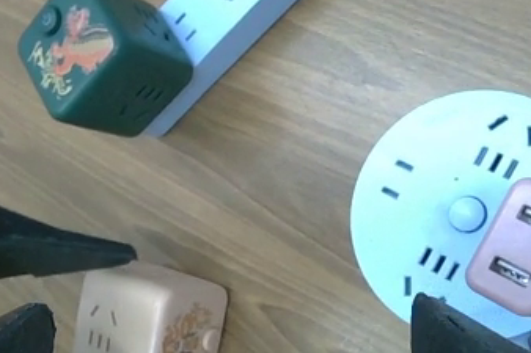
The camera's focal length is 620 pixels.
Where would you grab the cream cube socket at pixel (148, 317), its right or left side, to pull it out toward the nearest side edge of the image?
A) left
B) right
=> A
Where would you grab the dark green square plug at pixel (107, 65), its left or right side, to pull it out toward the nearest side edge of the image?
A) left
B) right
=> A
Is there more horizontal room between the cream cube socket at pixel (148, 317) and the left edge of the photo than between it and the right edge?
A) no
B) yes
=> A
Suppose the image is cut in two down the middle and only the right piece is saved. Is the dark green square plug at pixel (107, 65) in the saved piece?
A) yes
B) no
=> B
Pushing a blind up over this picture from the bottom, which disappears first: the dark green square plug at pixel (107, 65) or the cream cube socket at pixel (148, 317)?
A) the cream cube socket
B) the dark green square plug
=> A
